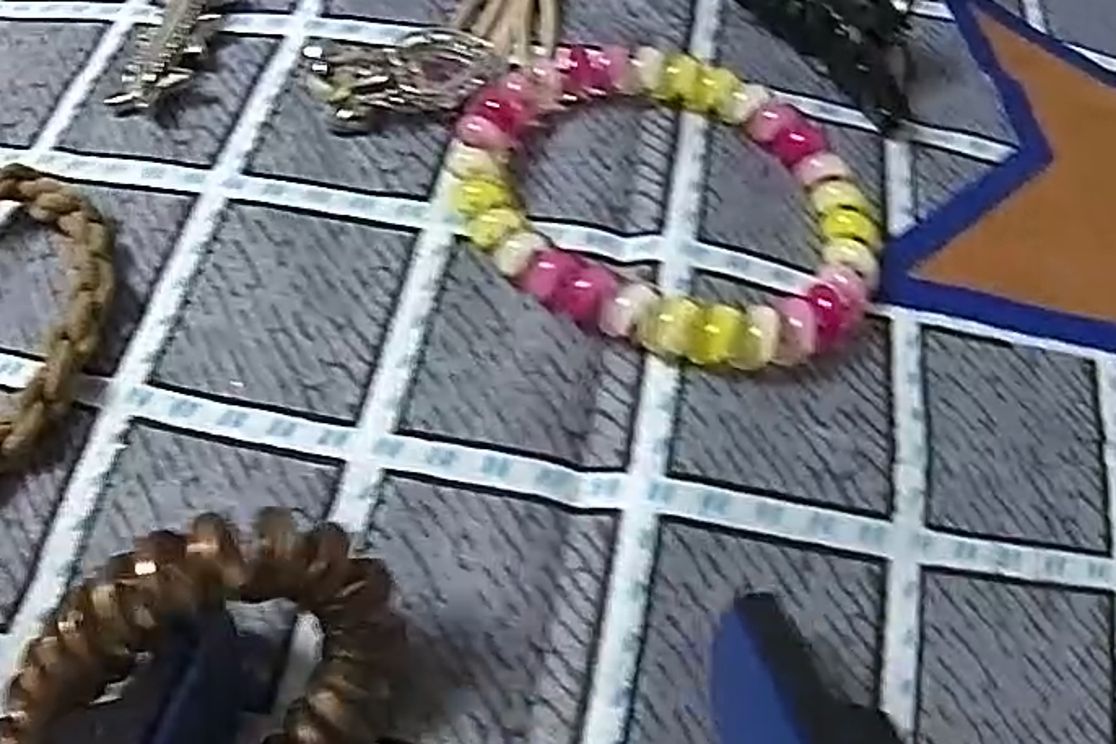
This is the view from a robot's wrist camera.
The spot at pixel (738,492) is 0.000 metres above the work surface.
